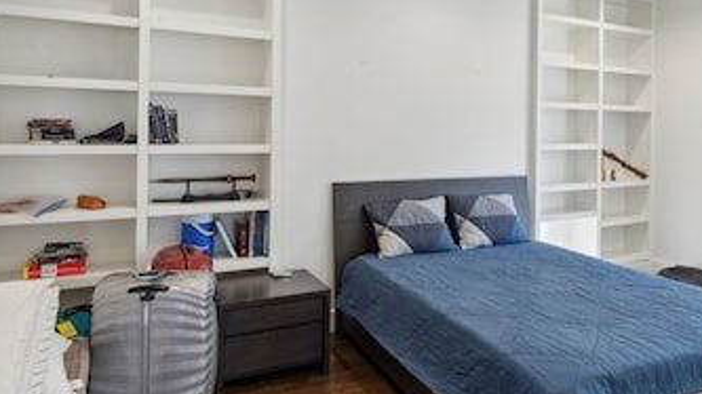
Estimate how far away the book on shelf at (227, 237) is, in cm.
329.6
